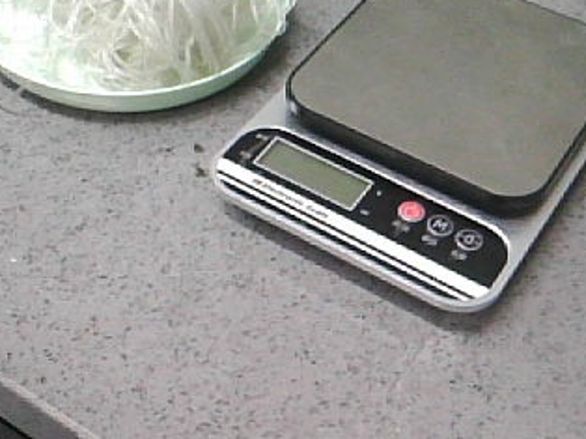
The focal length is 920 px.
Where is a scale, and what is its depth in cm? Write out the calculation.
Location: (418, 148)
Edges: (316, 50), (557, 205)
Apparent span = sqrt((557 - 316)^2 + (205 - 50)^2) = 287 px
Actual span ≈ 14.1 cm
Distance from the camera = focal length * actual span / apparent span = 920 * 14.1 / 287 = 45.2 cm
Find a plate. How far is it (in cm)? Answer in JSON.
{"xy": [0, 27], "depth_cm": 49.8}
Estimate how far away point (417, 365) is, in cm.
39.5
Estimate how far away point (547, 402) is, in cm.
38.6
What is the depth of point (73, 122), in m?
0.479
